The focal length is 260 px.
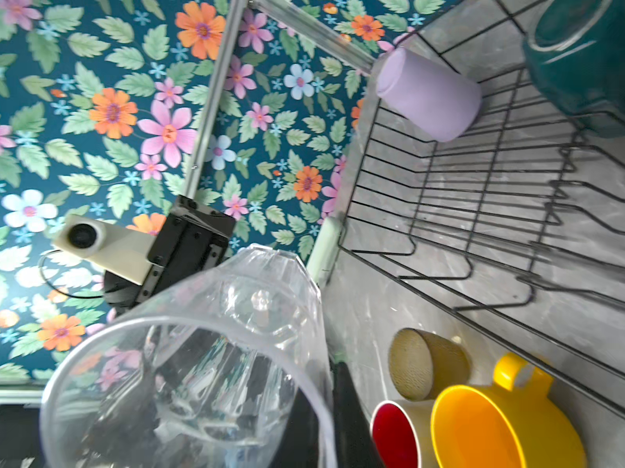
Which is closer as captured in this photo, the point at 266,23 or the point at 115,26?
the point at 115,26

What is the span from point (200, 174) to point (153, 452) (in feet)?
2.30

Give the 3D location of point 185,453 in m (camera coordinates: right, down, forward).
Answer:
(-0.047, 0.077, 0.103)

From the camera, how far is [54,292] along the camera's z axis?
2.189 feet

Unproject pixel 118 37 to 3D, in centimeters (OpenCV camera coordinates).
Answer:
(-44.2, -42.1, 60.9)

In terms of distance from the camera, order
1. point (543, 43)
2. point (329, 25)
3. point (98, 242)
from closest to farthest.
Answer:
point (543, 43)
point (98, 242)
point (329, 25)

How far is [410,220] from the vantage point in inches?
18.43

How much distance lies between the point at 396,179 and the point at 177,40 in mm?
617

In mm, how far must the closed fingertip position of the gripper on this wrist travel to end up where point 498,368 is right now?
204

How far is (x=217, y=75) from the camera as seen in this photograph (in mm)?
662

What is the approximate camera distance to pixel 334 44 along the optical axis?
0.74m

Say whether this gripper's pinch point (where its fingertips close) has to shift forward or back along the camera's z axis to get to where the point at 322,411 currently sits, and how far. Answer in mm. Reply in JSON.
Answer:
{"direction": "back", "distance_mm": 25}

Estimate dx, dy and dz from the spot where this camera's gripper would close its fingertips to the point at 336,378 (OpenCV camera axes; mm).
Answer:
(4, -5, -13)

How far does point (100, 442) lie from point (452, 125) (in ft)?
1.43

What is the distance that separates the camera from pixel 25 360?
67.5cm

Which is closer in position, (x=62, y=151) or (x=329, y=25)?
(x=62, y=151)

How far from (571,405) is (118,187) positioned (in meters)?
0.87

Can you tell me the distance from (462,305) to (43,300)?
2.953 feet

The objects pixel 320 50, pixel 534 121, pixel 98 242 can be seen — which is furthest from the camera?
pixel 320 50

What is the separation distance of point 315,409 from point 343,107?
33.61 inches

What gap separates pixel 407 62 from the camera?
1.042 feet

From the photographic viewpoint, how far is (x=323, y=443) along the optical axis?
2.82 inches

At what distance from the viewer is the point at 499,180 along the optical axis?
332mm

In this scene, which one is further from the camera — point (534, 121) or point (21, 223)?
point (21, 223)

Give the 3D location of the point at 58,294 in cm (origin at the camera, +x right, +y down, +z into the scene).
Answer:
(-61.1, 13.5, 67.1)

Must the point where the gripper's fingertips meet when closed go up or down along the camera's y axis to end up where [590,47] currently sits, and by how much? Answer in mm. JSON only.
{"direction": "up", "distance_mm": 162}

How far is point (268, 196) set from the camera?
79.1 cm
